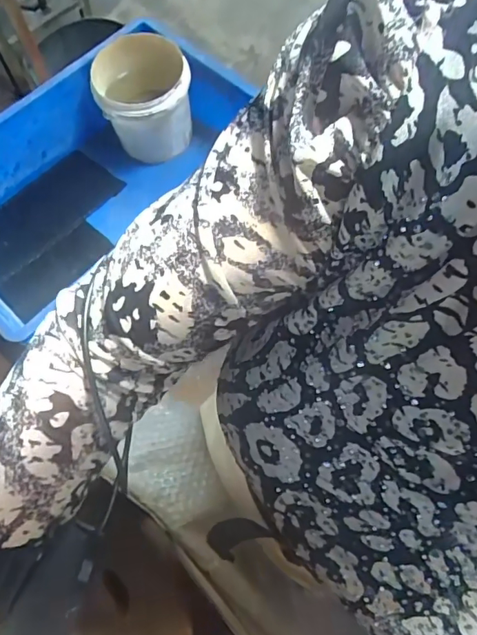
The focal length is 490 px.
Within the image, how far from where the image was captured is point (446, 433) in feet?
0.707

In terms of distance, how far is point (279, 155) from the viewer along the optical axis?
200 millimetres

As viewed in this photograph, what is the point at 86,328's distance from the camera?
0.264 metres

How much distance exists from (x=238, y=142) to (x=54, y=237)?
0.710m

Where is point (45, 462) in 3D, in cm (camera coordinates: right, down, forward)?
(-10.6, 7.9, 26.6)

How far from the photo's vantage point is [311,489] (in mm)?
261

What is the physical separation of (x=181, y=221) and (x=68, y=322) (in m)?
0.089

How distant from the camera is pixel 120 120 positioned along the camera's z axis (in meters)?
0.800

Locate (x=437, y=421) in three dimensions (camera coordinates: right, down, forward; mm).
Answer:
(89, 46, 217)

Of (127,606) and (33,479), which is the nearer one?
(33,479)

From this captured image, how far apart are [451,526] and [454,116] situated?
0.181m

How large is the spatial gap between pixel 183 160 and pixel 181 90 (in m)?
0.150

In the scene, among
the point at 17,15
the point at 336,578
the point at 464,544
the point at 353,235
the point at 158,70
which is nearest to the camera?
the point at 353,235

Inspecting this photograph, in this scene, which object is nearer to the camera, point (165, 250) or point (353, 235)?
point (353, 235)

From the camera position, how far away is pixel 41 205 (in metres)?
0.880

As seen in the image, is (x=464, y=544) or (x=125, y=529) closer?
(x=464, y=544)

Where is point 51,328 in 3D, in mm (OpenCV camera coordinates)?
(-104, 6, 270)

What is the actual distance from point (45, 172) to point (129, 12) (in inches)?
63.93

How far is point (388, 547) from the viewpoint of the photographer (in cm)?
24.8

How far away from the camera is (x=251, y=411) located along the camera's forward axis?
0.275 m

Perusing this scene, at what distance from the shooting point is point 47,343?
0.268 metres

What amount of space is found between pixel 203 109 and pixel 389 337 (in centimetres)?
75.9

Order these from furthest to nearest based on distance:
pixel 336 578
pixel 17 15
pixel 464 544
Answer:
pixel 17 15 > pixel 336 578 > pixel 464 544
